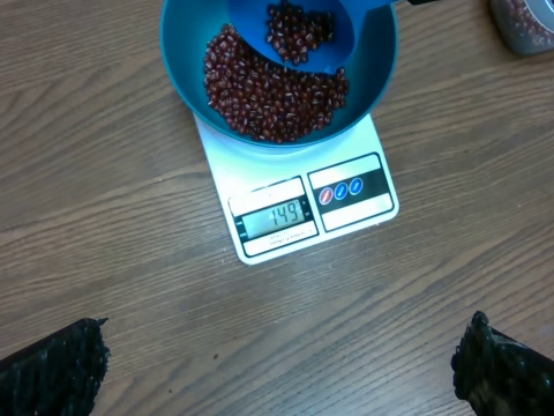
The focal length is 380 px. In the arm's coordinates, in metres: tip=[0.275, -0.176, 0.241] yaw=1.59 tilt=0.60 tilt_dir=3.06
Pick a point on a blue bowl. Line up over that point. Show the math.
Blue bowl: pixel (193, 17)
Going straight down, the gripper lands at: (267, 285)
Gap right in the image ≈ -0.063 m
Gap up in the image ≈ 0.209 m
Image right, in the arm's axes = (cos(yaw), sin(yaw)) = (cos(1.59), sin(1.59)) = (-0.019, 1.000)
Image up, in the arm's axes = (-sin(yaw), cos(yaw)) = (-1.000, -0.019)
Move = gap right × image right + gap up × image up = -0.063 × (-0.019, 1.000) + 0.209 × (-1.000, -0.019) = (-0.208, -0.067) m
New position = tip + move = (0.275, -0.176) + (-0.208, -0.067) = (0.067, -0.243) m
Length of the move = √((-0.208)² + (-0.067)²) = 0.219 m
Lined up already (within 0.02 m)? 0.219 ≥ 0.02, so no
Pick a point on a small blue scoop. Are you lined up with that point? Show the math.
Small blue scoop: pixel (249, 16)
Going straight down, the gripper lands at: (267, 285)
Gap right in the image ≈ -0.018 m
Gap up in the image ≈ 0.206 m
Image right, in the arm's axes = (cos(yaw), sin(yaw)) = (cos(1.59), sin(1.59)) = (-0.019, 1.000)
Image up, in the arm's axes = (-sin(yaw), cos(yaw)) = (-1.000, -0.019)
Move = gap right × image right + gap up × image up = -0.018 × (-0.019, 1.000) + 0.206 × (-1.000, -0.019) = (-0.206, -0.022) m
New position = tip + move = (0.275, -0.176) + (-0.206, -0.022) = (0.069, -0.198) m
Length of the move = √((-0.206)² + (-0.022)²) = 0.207 m
Lined up (within 0.02 m)? 0.207 ≥ 0.02, so no
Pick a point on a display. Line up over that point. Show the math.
Display: pixel (281, 215)
Going straight down, the gripper lands at: (267, 285)
Gap right in the image ≈ 0.010 m
Gap up in the image ≈ 0.062 m
Image right, in the arm's axes = (cos(yaw), sin(yaw)) = (cos(1.59), sin(1.59)) = (-0.019, 1.000)
Image up, in the arm's axes = (-sin(yaw), cos(yaw)) = (-1.000, -0.019)
Move = gap right × image right + gap up × image up = 0.010 × (-0.019, 1.000) + 0.062 × (-1.000, -0.019) = (-0.062, 0.009) m
New position = tip + move = (0.275, -0.176) + (-0.062, 0.009) = (0.213, -0.167) m
Length of the move = √((-0.062)² + 0.009²) = 0.063 m
Lined up already (within 0.02 m)? 0.063 ≥ 0.02, so no
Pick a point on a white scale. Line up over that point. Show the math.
White scale: pixel (306, 194)
Going straight down, the gripper lands at: (267, 285)
Gap right in the image ≈ 0.033 m
Gap up in the image ≈ 0.080 m
Image right, in the arm's axes = (cos(yaw), sin(yaw)) = (cos(1.59), sin(1.59)) = (-0.019, 1.000)
Image up, in the arm's axes = (-sin(yaw), cos(yaw)) = (-1.000, -0.019)
Move = gap right × image right + gap up × image up = 0.033 × (-0.019, 1.000) + 0.080 × (-1.000, -0.019) = (-0.081, 0.031) m
New position = tip + move = (0.275, -0.176) + (-0.081, 0.031) = (0.194, -0.145) m
Length of the move = √((-0.081)² + 0.031²) = 0.087 m
Lined up already (within 0.02 m)? 0.087 ≥ 0.02, so no
